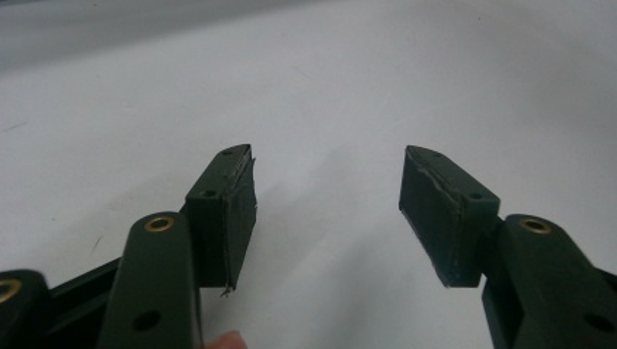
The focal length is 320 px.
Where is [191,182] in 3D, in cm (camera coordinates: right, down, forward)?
(-4.4, 0.3, 12.1)

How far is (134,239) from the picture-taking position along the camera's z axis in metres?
0.06

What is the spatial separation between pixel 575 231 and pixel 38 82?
0.27m

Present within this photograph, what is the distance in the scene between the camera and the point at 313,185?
136 millimetres

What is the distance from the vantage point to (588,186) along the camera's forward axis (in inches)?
7.58

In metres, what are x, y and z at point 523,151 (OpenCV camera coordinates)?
(0.132, -0.013, 0.191)

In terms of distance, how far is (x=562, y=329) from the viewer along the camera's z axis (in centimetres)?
4.6

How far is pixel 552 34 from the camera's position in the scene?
0.962 ft

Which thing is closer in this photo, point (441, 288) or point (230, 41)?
point (441, 288)

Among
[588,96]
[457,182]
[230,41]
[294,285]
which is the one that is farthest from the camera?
[588,96]

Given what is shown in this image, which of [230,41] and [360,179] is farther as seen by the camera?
[230,41]

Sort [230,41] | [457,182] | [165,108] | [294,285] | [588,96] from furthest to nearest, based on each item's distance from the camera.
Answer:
[588,96], [230,41], [165,108], [294,285], [457,182]

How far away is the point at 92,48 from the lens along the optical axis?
0.457 ft

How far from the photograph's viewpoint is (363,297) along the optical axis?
4.61 inches

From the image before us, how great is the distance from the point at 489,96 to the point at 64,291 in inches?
9.45

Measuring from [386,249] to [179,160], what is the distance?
0.09 metres

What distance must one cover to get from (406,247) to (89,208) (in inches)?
4.75

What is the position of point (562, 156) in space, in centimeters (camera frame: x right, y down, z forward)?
(16.4, -1.1, 20.1)

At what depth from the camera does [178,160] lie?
124 millimetres

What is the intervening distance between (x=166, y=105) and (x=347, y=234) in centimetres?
9.4

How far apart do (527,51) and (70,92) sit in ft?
1.05

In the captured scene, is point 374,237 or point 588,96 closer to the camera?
point 374,237

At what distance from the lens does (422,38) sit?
0.734ft
